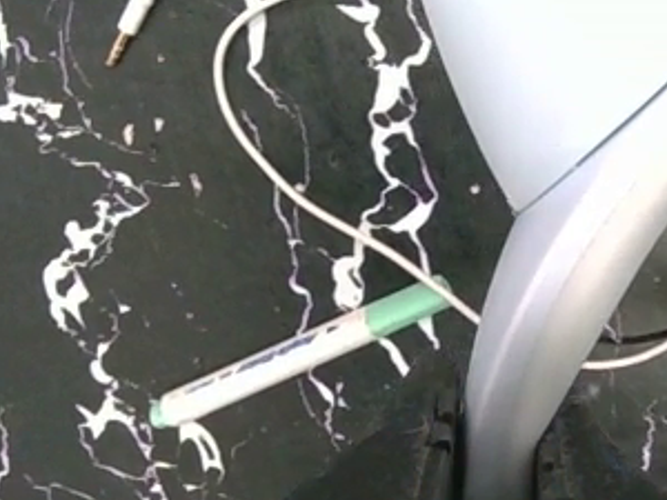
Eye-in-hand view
> How far would I have to move to get from the green-capped marker near 301,354 to the spot at 583,270 in a straight line?
26.1 cm
> What distance is there between the spot at 414,341 and the spot at 279,232?
6.2 cm
> What's the distance from my viewpoint to the spot at 605,90?
9.8 cm
> Looking at this photo, would you say the spot at 330,196 is nearer to the camera than the spot at 583,270? True or false?
False
